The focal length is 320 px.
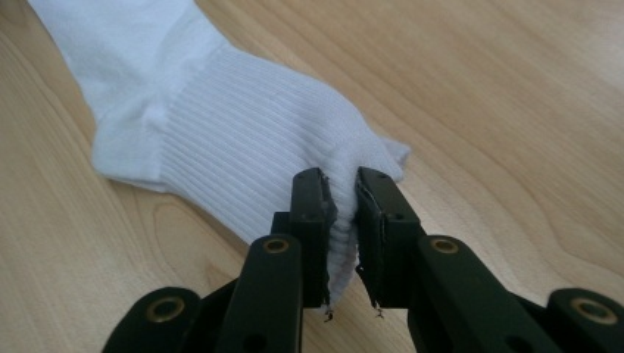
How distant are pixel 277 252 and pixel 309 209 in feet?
0.051

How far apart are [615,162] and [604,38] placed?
0.240 feet

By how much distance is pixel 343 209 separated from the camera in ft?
0.309

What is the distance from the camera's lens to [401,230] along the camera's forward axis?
0.244 ft

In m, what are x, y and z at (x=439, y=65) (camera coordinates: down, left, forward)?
(-0.061, -0.071, 0.176)

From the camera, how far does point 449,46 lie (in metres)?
0.179

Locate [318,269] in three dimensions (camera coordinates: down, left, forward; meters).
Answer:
(0.023, -0.002, 0.077)

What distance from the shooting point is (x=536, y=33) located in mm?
177

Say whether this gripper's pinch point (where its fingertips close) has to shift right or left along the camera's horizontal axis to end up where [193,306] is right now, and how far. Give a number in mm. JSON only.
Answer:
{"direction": "left", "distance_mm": 30}

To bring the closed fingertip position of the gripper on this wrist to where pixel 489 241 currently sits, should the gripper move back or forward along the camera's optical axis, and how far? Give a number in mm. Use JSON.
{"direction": "forward", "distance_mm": 31}

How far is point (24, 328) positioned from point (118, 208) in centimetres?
6.7

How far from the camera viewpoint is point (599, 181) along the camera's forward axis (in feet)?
0.486

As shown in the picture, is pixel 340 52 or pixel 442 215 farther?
pixel 340 52

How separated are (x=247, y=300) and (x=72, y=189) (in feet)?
0.544

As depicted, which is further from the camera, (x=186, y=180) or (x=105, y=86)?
(x=105, y=86)

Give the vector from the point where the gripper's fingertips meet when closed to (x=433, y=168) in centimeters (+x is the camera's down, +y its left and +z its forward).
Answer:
(-1.0, -5.1, 4.5)

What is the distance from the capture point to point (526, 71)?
17.0 centimetres

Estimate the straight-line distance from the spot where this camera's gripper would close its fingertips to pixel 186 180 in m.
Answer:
0.075

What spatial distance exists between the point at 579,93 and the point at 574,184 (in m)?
0.051

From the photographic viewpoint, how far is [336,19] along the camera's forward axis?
0.631ft

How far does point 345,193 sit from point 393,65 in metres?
0.112

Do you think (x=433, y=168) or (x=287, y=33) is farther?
(x=287, y=33)

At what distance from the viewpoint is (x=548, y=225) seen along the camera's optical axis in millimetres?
144

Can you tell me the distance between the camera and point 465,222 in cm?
14.7

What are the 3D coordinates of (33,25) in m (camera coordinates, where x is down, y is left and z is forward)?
(-0.101, 0.186, 0.213)
